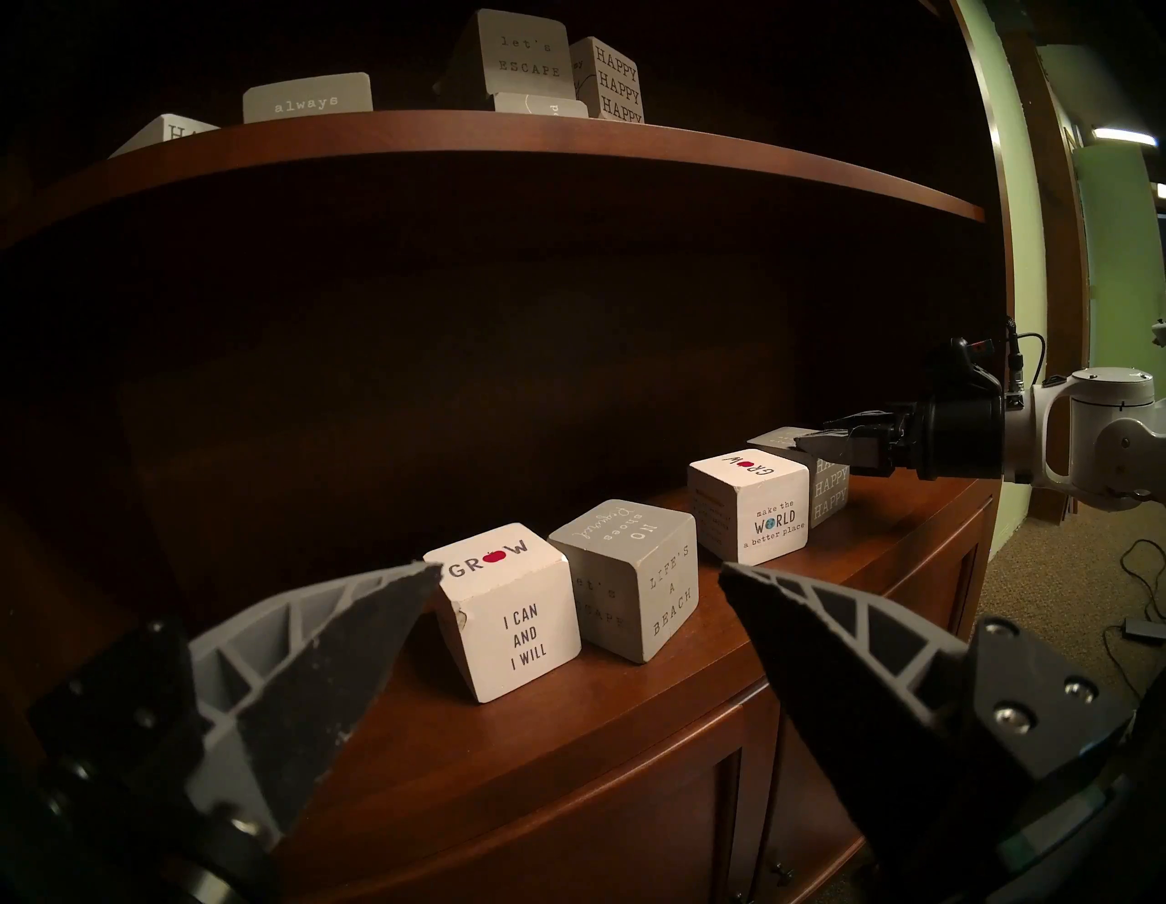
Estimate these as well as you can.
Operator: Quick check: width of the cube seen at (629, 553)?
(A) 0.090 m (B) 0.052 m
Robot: A
